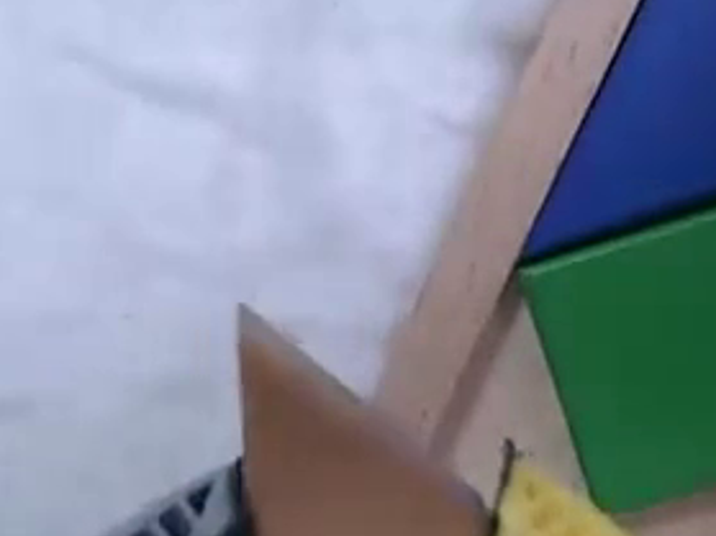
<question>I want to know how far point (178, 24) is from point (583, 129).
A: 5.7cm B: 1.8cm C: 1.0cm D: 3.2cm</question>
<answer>A</answer>
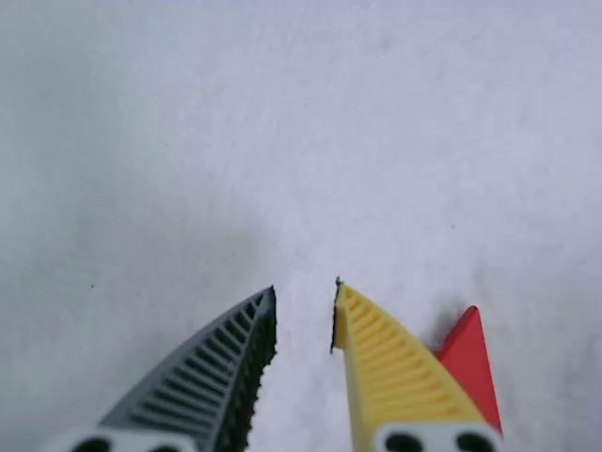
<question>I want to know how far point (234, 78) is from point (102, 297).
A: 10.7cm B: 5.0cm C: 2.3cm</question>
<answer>A</answer>
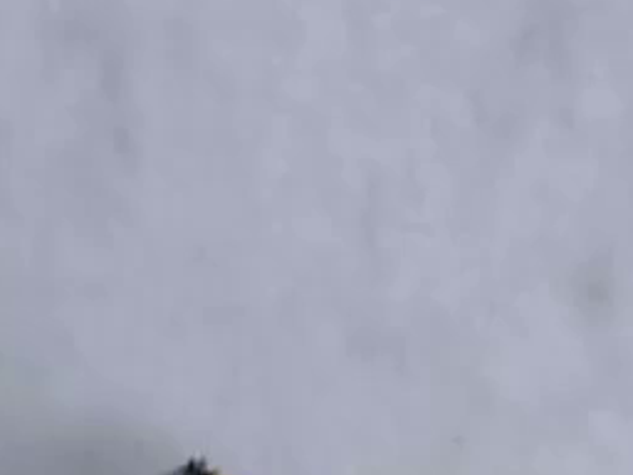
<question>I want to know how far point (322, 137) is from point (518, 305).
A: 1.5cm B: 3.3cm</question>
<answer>B</answer>
